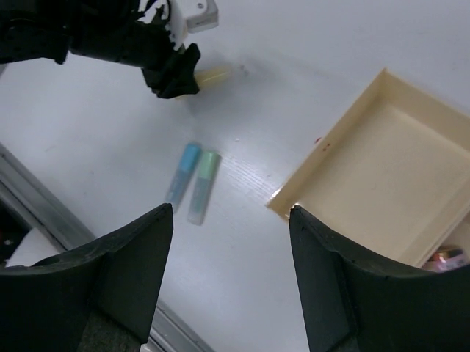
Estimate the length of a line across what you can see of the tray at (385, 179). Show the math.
Real span ~ 17.0 cm
Opposite edges: (331, 130), (451, 231)
Span in pixels = sqrt((451 - 331)**2 + (231 - 130)**2) = 157 px
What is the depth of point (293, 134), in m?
0.44
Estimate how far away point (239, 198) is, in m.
0.44
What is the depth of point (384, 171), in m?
0.39
